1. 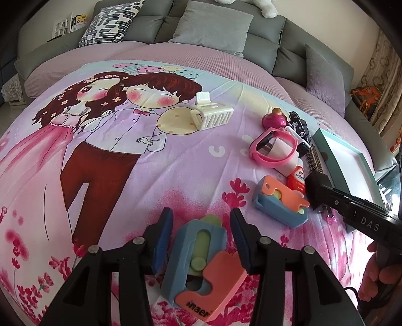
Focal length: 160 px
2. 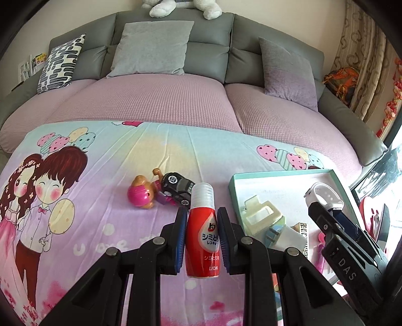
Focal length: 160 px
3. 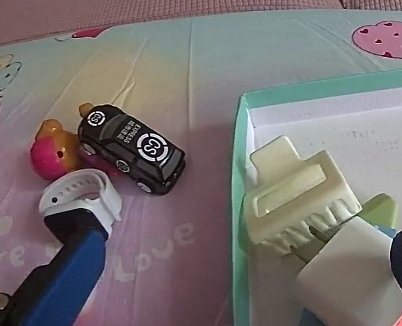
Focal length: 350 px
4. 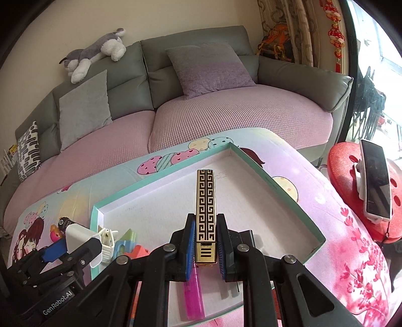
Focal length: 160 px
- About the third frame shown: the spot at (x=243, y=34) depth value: 302 mm
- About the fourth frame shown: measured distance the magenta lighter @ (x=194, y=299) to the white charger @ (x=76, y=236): 149 mm
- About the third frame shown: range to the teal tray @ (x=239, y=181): 181 mm
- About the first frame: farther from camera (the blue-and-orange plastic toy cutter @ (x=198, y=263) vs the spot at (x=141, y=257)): the blue-and-orange plastic toy cutter @ (x=198, y=263)
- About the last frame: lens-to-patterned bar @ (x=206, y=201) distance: 119 mm
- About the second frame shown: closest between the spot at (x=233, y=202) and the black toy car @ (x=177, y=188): the black toy car @ (x=177, y=188)
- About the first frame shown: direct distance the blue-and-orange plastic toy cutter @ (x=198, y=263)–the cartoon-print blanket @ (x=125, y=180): 97 mm
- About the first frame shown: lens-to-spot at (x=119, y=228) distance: 107 mm
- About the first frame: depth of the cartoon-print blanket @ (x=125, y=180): 133 mm
